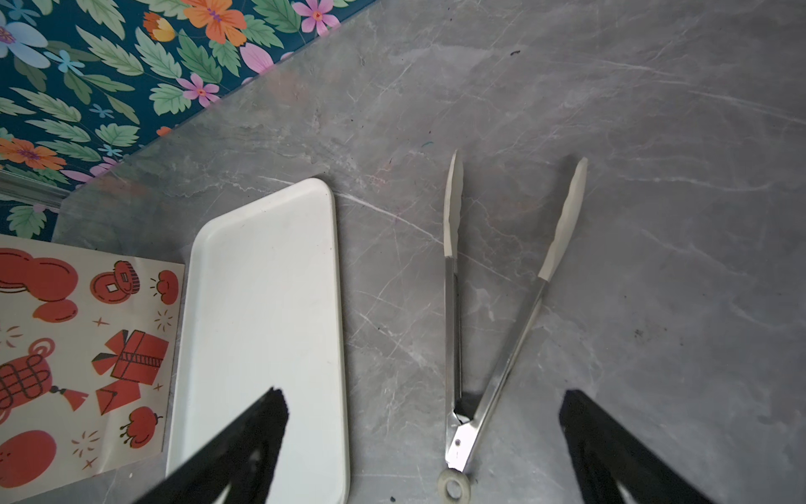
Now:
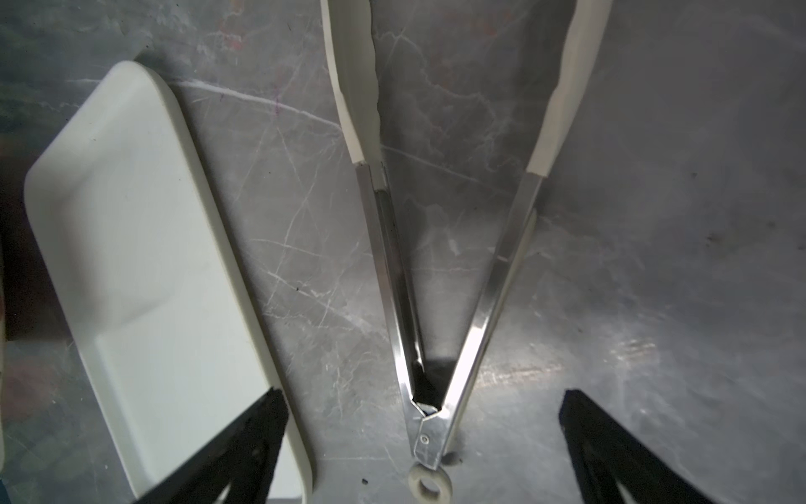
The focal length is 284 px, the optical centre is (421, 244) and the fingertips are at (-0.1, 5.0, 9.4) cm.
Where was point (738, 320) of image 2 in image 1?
[656, 384]
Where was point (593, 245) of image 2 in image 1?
[574, 327]
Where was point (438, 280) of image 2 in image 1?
[478, 336]
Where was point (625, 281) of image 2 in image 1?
[592, 351]
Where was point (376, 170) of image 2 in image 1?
[454, 262]
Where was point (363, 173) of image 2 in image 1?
[449, 262]
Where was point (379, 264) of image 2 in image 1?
[446, 316]
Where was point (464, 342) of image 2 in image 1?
[490, 380]
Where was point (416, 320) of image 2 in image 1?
[461, 360]
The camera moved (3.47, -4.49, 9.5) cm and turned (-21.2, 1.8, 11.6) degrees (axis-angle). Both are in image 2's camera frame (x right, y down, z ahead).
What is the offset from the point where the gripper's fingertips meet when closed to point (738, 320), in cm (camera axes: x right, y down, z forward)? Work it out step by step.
Same point in image 1: (656, 384)
Lens distortion: small
Without the rotation = (656, 384) rotated by (21.2, -1.8, -11.6) degrees = (636, 225)
Shift in x = 636 − 738 = -102 px
Pixels from centre = 636 − 421 = 215 px
Depth = (focal length × move right − pixels from centre × move ahead) ÷ shift = (284 × 3.47 − 215 × 9.5) ÷ (-102) = (985.48 − 2042.5) ÷ (-102) = -1057.02 ÷ (-102) = 10.4 cm
Right of the camera ≈ 11.6 cm
Down from the camera ≈ 2.6 cm
From the fingertips = (right, down, depth) − fingertips = (11.6, 2.6, 10.4) − (-0.1, 5.0, 9.4) = (11.7, -2.4, 1.0) cm
Between the fingers? no
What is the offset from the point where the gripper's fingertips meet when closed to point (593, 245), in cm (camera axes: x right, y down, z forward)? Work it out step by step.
Same point in image 1: (574, 327)
Lens distortion: small, but non-square pixels can throw off triangulation
Estimated depth ≈ 11.7 cm
Right of the camera = (x − centre x) × depth ÷ focal length = (593 − 421) × 11.7 ÷ 284 = 7.1 cm
Down from the camera = (y − centre y) × depth ÷ focal length = (245 − 244) × 11.7 ÷ 284 = 0.0 cm
From the fingertips = (right, down, depth) − fingertips = (7.1, 0.0, 11.7) − (-0.1, 5.0, 9.4) = (7.2, -5.0, 2.3) cm
Between the fingers? no
